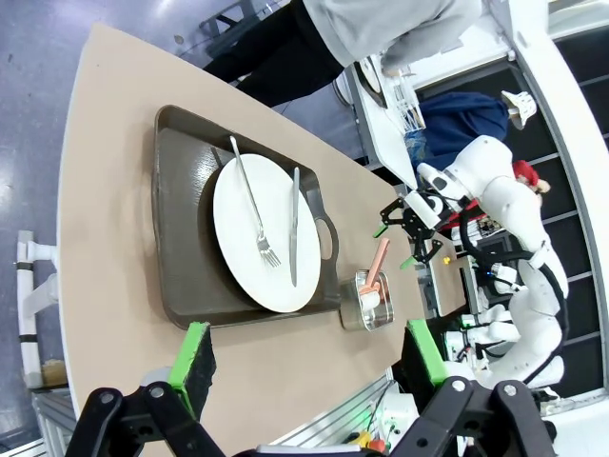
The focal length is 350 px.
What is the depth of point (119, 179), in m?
0.354
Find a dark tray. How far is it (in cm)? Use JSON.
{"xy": [200, 288], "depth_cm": 41.1}
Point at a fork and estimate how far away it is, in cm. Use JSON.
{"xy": [267, 254], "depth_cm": 52.1}
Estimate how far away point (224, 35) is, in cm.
178.5
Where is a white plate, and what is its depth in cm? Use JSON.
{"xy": [265, 283], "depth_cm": 50.1}
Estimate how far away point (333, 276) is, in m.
0.665
